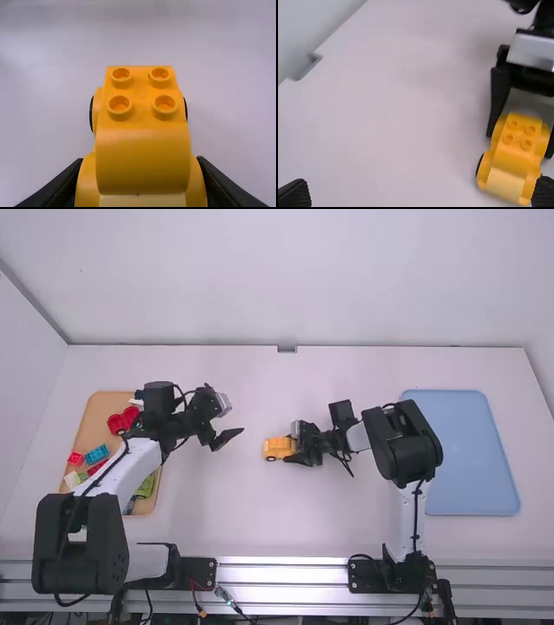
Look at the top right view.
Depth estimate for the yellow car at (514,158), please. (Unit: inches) 8 in.
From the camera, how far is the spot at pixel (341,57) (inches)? 16 in.
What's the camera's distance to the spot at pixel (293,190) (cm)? 8 cm.
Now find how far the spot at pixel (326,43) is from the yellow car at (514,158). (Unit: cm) 39 cm.
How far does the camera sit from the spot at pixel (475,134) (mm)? 287 mm.
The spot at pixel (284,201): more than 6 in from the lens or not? No.
